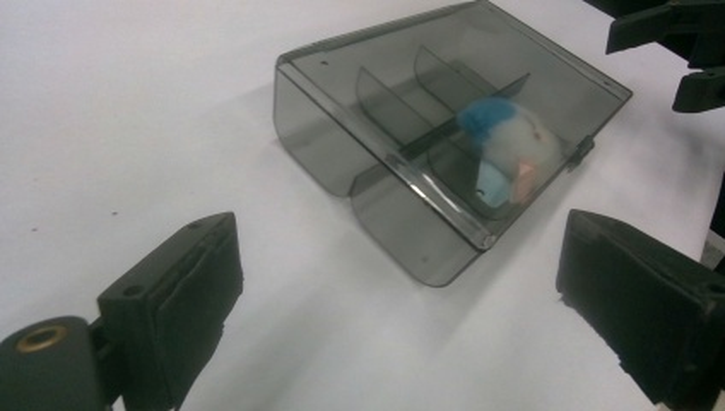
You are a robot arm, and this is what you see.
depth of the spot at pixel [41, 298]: 13 cm.
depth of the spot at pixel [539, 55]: 26 cm.
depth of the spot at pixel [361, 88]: 22 cm.
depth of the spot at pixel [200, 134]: 19 cm.
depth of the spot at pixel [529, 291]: 19 cm.
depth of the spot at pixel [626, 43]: 28 cm.
